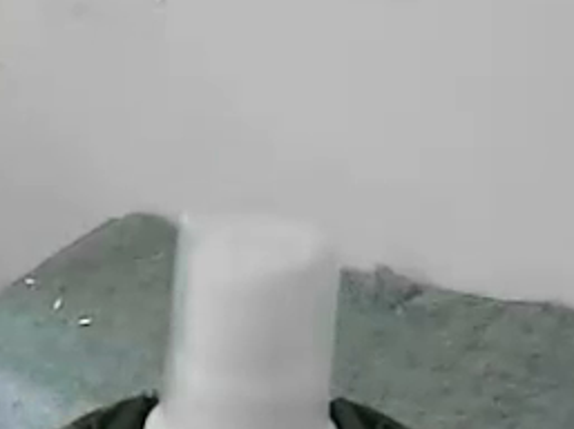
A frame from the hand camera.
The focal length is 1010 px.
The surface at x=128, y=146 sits 682 mm from the camera.
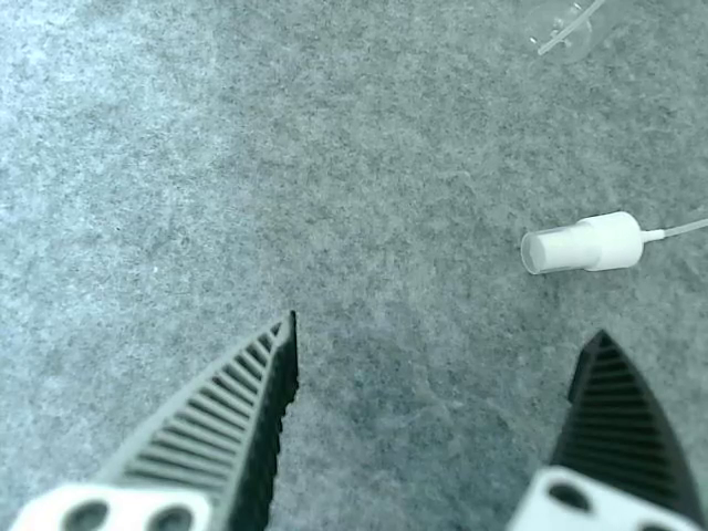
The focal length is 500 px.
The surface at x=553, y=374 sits 214 mm from the camera.
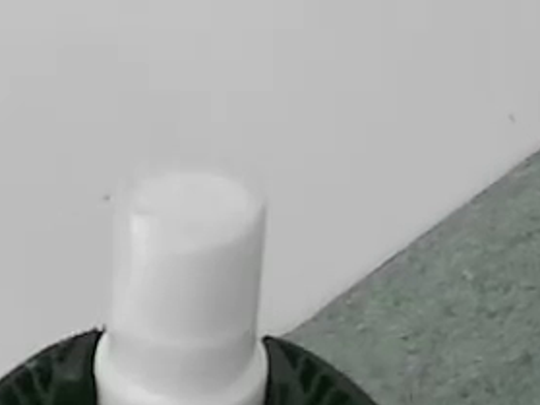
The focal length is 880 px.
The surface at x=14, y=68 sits 382 mm from the camera.
